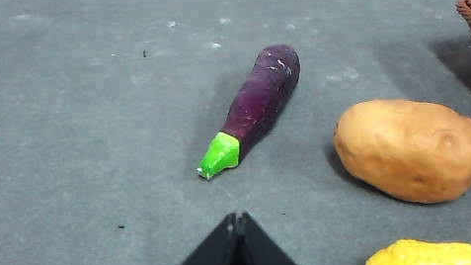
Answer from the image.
1. Where in 3D space is the eggplant, relative to the camera? Use the camera axes x right, y down, z forward and give the answer in cm.
(2.0, -3.3, 34.1)
2. Give the potato's coordinates in the camera frame, in cm, with axes x right, y down, z forward.
(10.5, 0.8, 25.9)
